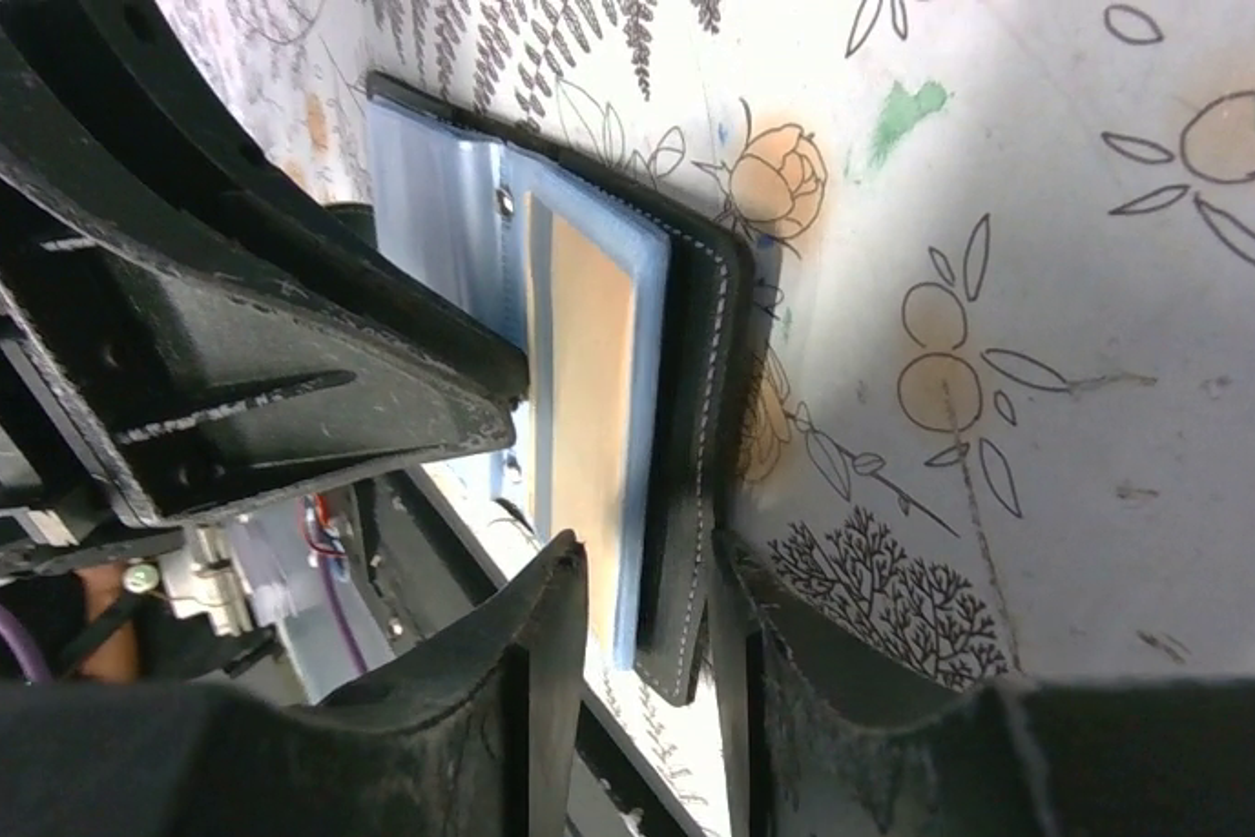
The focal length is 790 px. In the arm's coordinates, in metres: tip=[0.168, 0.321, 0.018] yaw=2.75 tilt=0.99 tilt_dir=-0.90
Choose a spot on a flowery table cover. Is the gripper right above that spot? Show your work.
Flowery table cover: at (1071, 196)
Spot straight below the gripper: (675, 531)
Error right in the picture ≈ 0.059 m
Error up in the picture ≈ 0.070 m
Picture right, in the arm's axes = (cos(yaw), sin(yaw)) = (cos(2.75), sin(2.75)) = (-0.924, 0.382)
Picture up, in the arm's axes = (-sin(yaw), cos(yaw)) = (-0.382, -0.924)
Move = error right × picture right + error up × picture up = 0.059 × (-0.924, 0.382) + 0.070 × (-0.382, -0.924) = (-0.081, -0.042) m
New position = tip + move = (0.168, 0.321) + (-0.081, -0.042) = (0.087, 0.279) m
Length of the move = √((-0.081)² + (-0.042)²) = 0.091 m
Lined up (within 0.02 m)? 0.091 ≥ 0.02, so no
